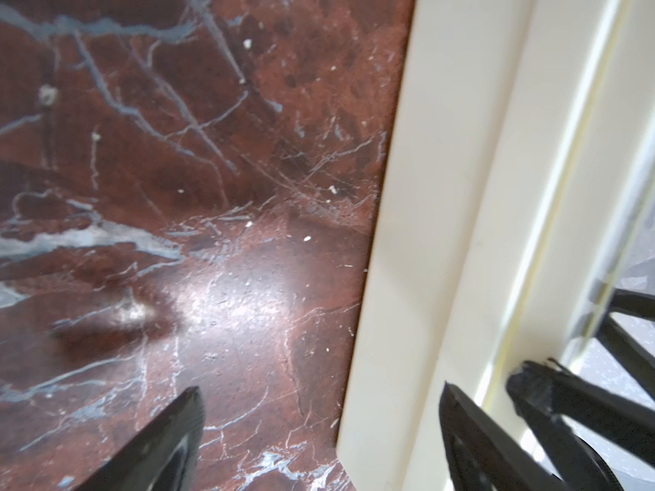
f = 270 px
The point at column 331, row 346 sits deeper in the scene than the point at column 7, row 227, by 94mm.
The z-distance from the camera to the point at column 207, row 250 is 110mm.
The estimated depth of the point at column 417, row 29 from the camera is 130mm.
The segment joining the point at column 7, row 227 and the point at column 417, row 29 has a length of 170mm.
In this image, the depth of the point at column 219, row 201 is roughly 107mm.
From the point at column 45, row 207 to the point at column 580, row 320 it is 178mm.
The estimated depth of the point at column 580, row 320 from the camera is 100mm.
